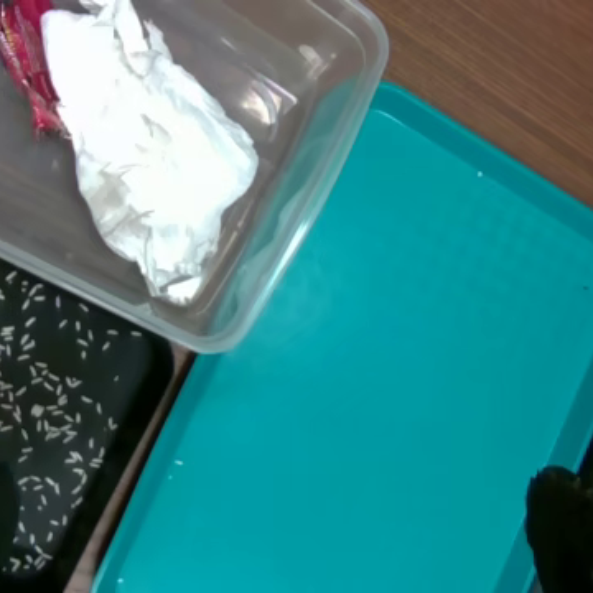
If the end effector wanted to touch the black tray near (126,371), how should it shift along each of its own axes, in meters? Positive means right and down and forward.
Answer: [-0.094, 0.117, 0.210]
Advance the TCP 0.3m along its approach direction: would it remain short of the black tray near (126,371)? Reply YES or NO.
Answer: NO
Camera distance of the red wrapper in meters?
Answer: 0.278
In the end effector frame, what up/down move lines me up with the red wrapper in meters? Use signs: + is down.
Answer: -0.053
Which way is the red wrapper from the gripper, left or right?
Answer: left
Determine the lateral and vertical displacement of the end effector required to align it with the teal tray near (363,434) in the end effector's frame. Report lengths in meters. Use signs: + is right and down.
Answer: [0.062, 0.180]
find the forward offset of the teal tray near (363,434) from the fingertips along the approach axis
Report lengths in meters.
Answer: 0.226
